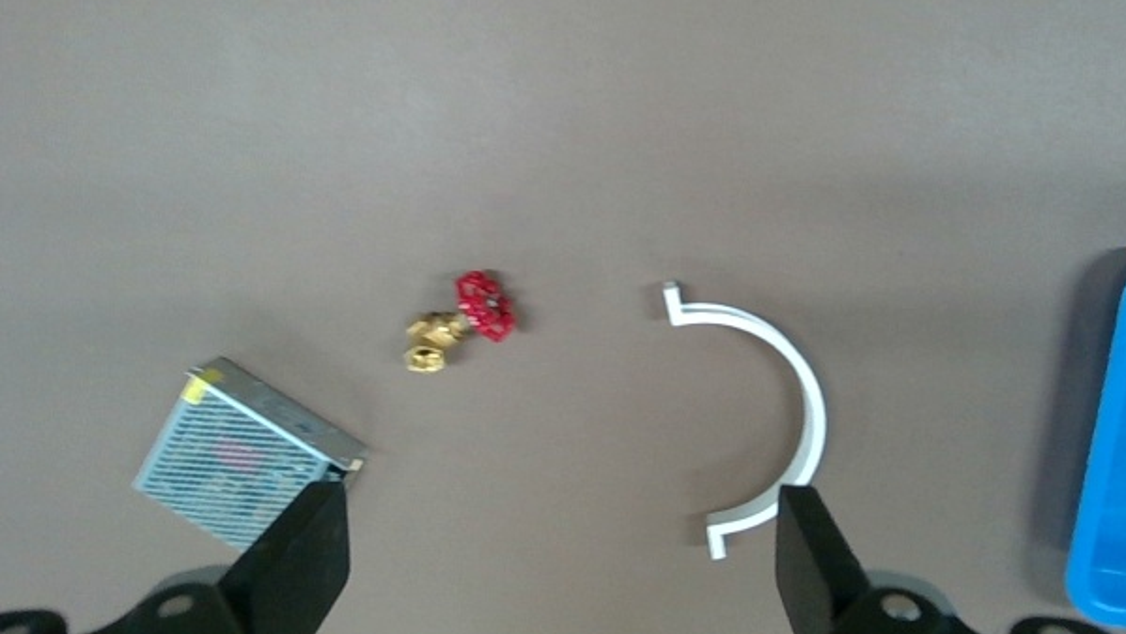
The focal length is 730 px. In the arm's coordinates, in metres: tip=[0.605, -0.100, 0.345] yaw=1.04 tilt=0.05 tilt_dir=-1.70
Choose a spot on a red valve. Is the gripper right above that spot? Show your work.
Red valve: pixel (472, 318)
Where the gripper would land: (617, 283)
Gap right in the image ≈ -0.093 m
Gap up in the image ≈ -0.015 m
Image right, in the arm's axes = (cos(yaw), sin(yaw)) = (cos(1.04), sin(1.04)) = (0.506, 0.862)
Image up, in the arm's axes = (-sin(yaw), cos(yaw)) = (-0.862, 0.506)
Move = gap right × image right + gap up × image up = -0.093 × (0.506, 0.862) + (-0.015) × (-0.862, 0.506) = (-0.034, -0.088) m
Goal = tip + move = (0.605, -0.100) + (-0.034, -0.088) = (0.571, -0.188) m
Distance to move = √((-0.034)² + (-0.088)²) = 0.094 m
Lined up (within 0.02 m)? 0.094 ≥ 0.02, so no
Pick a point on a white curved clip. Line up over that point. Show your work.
White curved clip: pixel (813, 418)
Where the gripper would land: (617, 283)
Gap right in the image ≈ 0.132 m
Gap up in the image ≈ -0.090 m
Image right, in the arm's axes = (cos(yaw), sin(yaw)) = (cos(1.04), sin(1.04)) = (0.506, 0.862)
Image up, in the arm's axes = (-sin(yaw), cos(yaw)) = (-0.862, 0.506)
Move = gap right × image right + gap up × image up = 0.132 × (0.506, 0.862) + (-0.090) × (-0.862, 0.506) = (0.144, 0.068) m
Goal = tip + move = (0.605, -0.100) + (0.144, 0.068) = (0.749, -0.032) m
Distance to move = √(0.144² + 0.068²) = 0.159 m
Lined up already (within 0.02 m)? 0.159 ≥ 0.02, so no
